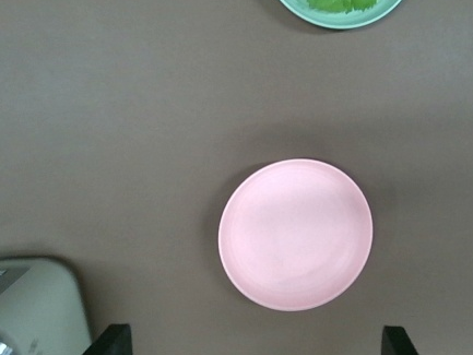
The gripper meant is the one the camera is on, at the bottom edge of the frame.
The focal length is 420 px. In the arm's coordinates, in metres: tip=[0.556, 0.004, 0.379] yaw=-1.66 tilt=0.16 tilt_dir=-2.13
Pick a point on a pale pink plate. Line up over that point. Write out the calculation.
Pale pink plate: pixel (296, 235)
Going straight down, the gripper lands at: (231, 197)
Gap right in the image ≈ 0.084 m
Gap up in the image ≈ -0.060 m
Image right, in the arm's axes = (cos(yaw), sin(yaw)) = (cos(-1.66), sin(-1.66)) = (-0.089, -0.996)
Image up, in the arm's axes = (-sin(yaw), cos(yaw)) = (0.996, -0.089)
Move = gap right × image right + gap up × image up = 0.084 × (-0.089, -0.996) + (-0.060) × (0.996, -0.089) = (-0.067, -0.078) m
Target = tip + move = (0.556, 0.004) + (-0.067, -0.078) = (0.489, -0.074) m
Distance to move = √((-0.067)² + (-0.078)²) = 0.103 m
Lined up to begin with (within 0.02 m)? 0.103 ≥ 0.02, so no
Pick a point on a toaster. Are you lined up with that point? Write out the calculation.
Toaster: pixel (7, 296)
Going straight down, the gripper lands at: (231, 197)
Gap right in the image ≈ -0.223 m
Gap up in the image ≈ -0.074 m
Image right, in the arm's axes = (cos(yaw), sin(yaw)) = (cos(-1.66), sin(-1.66)) = (-0.089, -0.996)
Image up, in the arm's axes = (-sin(yaw), cos(yaw)) = (0.996, -0.089)
Move = gap right × image right + gap up × image up = -0.223 × (-0.089, -0.996) + (-0.074) × (0.996, -0.089) = (-0.054, 0.229) m
Target = tip + move = (0.556, 0.004) + (-0.054, 0.229) = (0.502, 0.233) m
Distance to move = √((-0.054)² + 0.229²) = 0.235 m
Lined up (within 0.02 m)? 0.235 ≥ 0.02, so no
